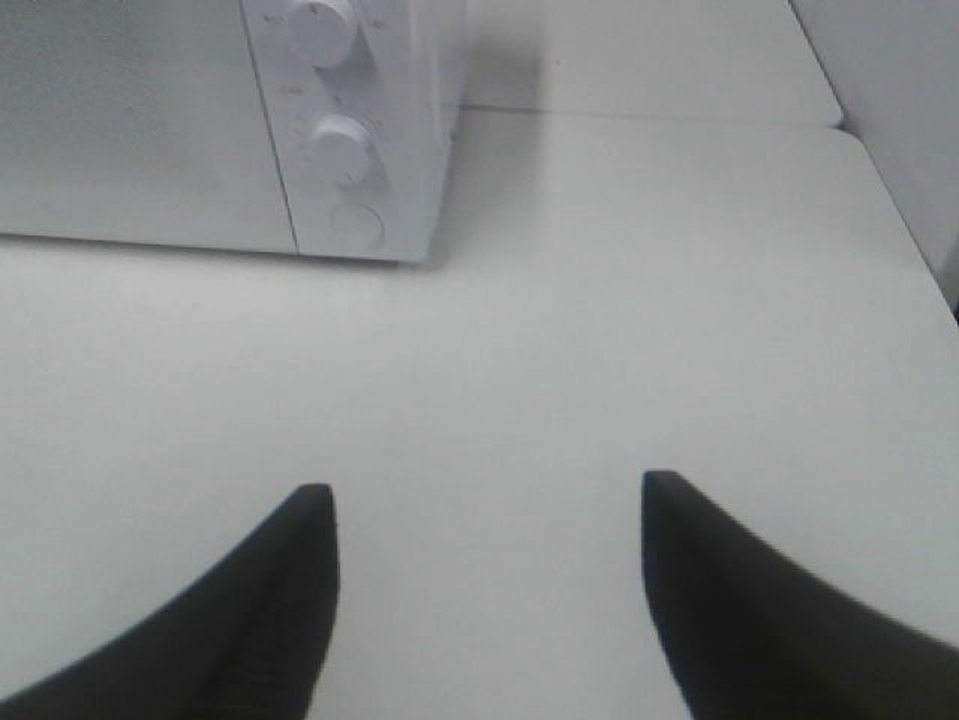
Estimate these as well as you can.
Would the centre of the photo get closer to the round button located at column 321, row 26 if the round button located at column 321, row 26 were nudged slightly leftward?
no

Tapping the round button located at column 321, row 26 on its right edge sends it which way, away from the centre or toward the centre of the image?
away from the centre

